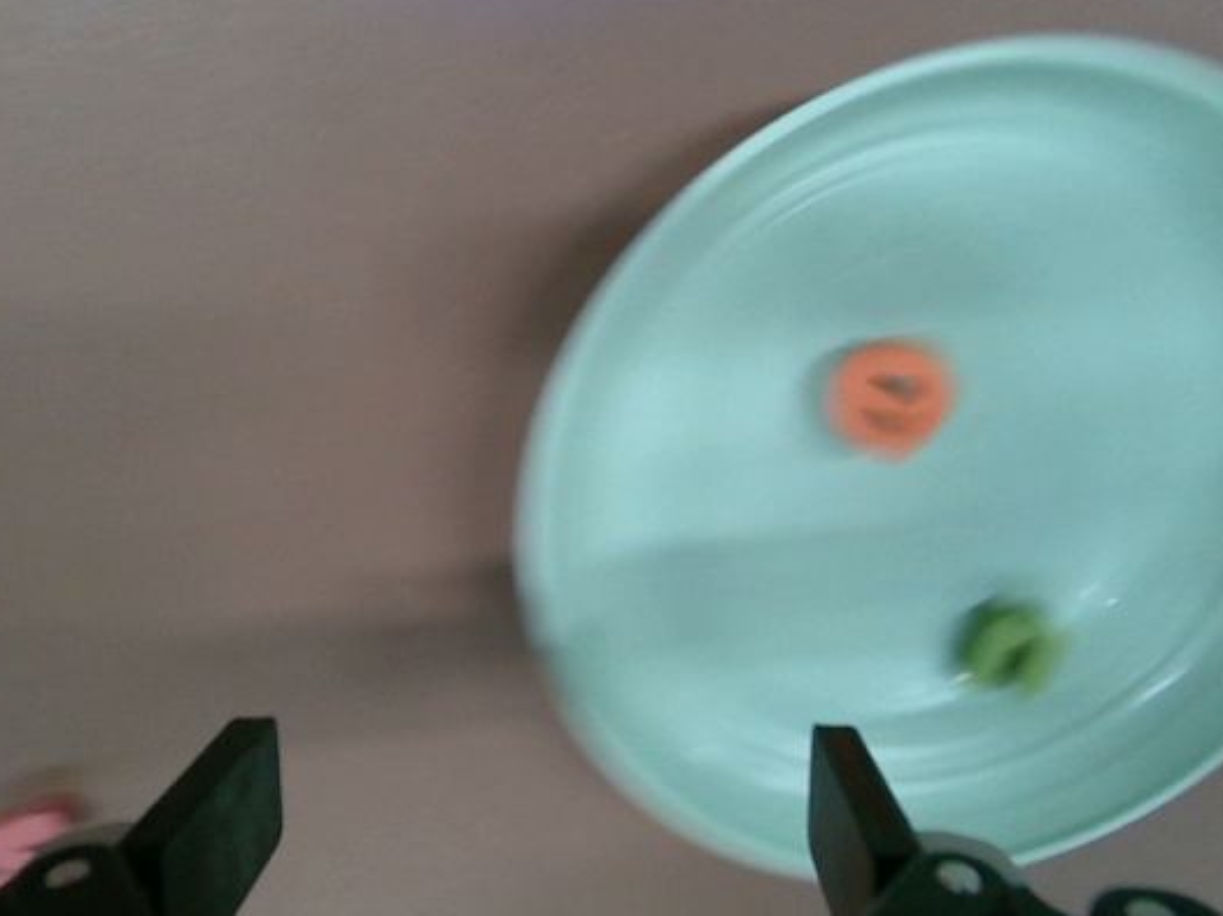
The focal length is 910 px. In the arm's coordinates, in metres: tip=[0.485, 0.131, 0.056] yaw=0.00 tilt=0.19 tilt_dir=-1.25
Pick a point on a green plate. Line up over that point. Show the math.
Green plate: at (1105, 224)
Spot straight below the gripper: (550, 641)
Gap right in the picture: about 0.124 m
Gap up in the picture: about 0.086 m
Picture right, in the arm's axes = (cos(yaw), sin(yaw)) = (cos(0.00), sin(0.00)) = (1.000, 0.000)
Picture up, in the arm's axes = (-sin(yaw), cos(yaw)) = (0.000, 1.000)
Move = gap right * picture right + gap up * picture up = 0.124 * (1.000, 0.000) + 0.086 * (0.000, 1.000) = (0.124, 0.086) m
Goal = tip + move = (0.485, 0.131) + (0.124, 0.086) = (0.609, 0.217) m
Distance to move = sqrt(0.124^2 + 0.086^2) = 0.151 m
Lined up to begin with (within 0.02 m)? 0.151 >= 0.02, so no
